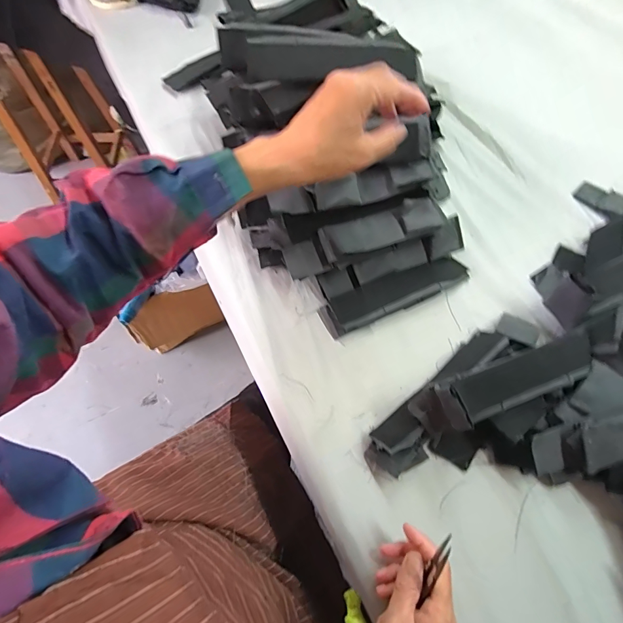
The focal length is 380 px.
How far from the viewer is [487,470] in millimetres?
377

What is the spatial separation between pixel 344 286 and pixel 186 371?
2.891ft

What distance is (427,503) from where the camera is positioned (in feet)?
1.190

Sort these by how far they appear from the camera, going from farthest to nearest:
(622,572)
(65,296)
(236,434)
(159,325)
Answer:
(159,325), (236,434), (622,572), (65,296)

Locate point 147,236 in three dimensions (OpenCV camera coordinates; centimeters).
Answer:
(-12.3, -5.6, 30.3)

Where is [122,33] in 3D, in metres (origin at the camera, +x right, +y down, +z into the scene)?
(-0.351, -0.517, 0.780)

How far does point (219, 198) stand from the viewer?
11.82 inches

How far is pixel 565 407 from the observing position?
37.1cm

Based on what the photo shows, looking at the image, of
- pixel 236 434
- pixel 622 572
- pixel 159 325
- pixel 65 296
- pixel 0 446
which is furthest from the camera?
pixel 159 325

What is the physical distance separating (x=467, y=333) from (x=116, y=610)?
410 millimetres

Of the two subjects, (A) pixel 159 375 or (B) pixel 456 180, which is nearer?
(B) pixel 456 180

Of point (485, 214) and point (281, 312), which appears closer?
point (281, 312)

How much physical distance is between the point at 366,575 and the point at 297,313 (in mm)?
289

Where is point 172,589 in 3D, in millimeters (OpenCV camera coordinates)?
(-85, 171, 228)

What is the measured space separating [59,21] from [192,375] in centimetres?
92.1

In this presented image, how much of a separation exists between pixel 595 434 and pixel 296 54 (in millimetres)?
497

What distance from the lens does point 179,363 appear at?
1215 millimetres

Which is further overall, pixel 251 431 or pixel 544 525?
pixel 251 431

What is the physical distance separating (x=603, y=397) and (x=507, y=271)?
7.97 inches

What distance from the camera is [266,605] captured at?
0.343 metres

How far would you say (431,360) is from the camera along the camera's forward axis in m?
0.434

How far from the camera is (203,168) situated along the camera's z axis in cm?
30.2

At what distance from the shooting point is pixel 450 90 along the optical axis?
677 mm
